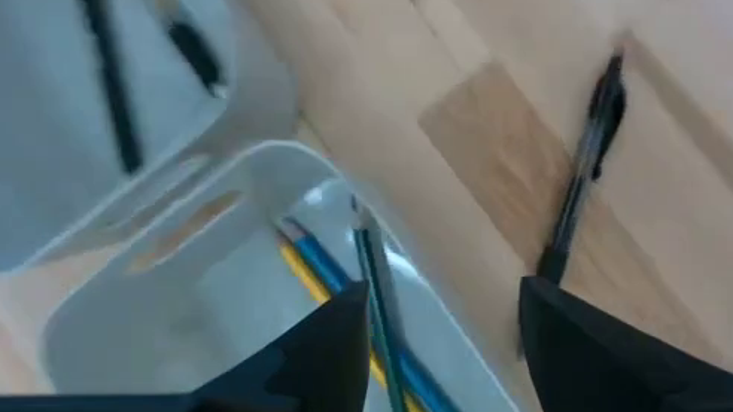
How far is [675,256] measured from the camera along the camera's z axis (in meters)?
0.204

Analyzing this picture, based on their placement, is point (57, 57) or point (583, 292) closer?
point (583, 292)

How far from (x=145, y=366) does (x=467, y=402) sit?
0.150 meters

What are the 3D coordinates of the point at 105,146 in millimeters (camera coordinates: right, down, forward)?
(-141, -32, 270)

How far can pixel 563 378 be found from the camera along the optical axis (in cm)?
8.0

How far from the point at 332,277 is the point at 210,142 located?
0.293 ft

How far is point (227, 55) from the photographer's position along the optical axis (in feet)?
0.818

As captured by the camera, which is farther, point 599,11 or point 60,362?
point 599,11

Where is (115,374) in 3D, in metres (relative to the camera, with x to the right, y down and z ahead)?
(-0.105, 0.071, 0.208)

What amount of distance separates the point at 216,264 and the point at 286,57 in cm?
11.0

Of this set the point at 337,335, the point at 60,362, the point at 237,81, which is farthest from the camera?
the point at 60,362

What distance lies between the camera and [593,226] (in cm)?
21.2

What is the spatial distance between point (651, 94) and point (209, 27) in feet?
0.703

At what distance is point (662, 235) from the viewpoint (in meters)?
0.205

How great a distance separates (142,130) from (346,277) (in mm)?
135

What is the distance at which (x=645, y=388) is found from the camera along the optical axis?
0.057 meters

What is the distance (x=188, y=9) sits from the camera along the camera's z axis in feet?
0.836

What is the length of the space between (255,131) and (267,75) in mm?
27

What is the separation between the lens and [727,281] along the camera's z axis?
19.9 centimetres

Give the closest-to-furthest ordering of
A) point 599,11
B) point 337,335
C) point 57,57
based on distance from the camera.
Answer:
point 337,335 < point 599,11 < point 57,57

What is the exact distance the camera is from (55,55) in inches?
10.85

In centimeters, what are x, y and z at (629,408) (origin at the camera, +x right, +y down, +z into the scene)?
(3.5, 2.7, 6.1)
